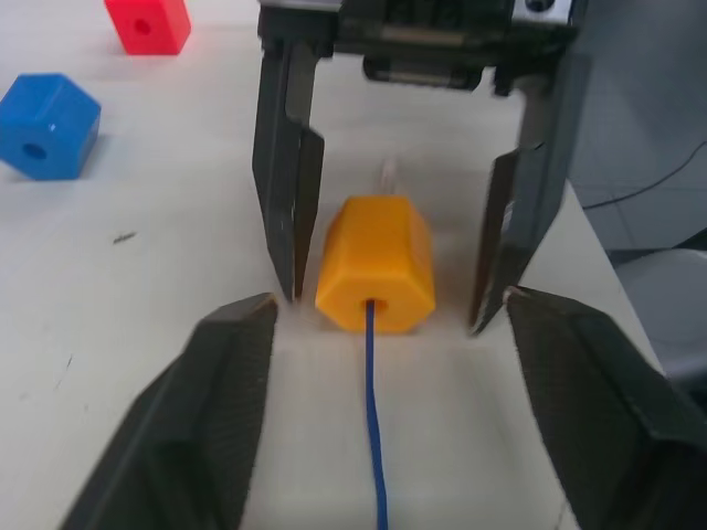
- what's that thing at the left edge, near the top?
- a blue block with a hole
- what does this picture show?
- a gripper with its jaws open around an orange block threaded on a blue string, with a blue block and a red block nearby on a white table.
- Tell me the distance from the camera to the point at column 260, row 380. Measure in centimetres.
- That's 8.1 centimeters.
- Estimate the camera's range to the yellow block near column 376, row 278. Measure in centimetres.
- The yellow block near column 376, row 278 sits about 10.7 centimeters away.
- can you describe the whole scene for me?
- a dark gripper is reaching over a white tabletop, with its jaws open around an orange block that has a blue string coming out of its hole. a blue block and a red block, each with a hole, sit off to the upper left. past the table's edge on the right there's a grey floor with a thin black cable on it.
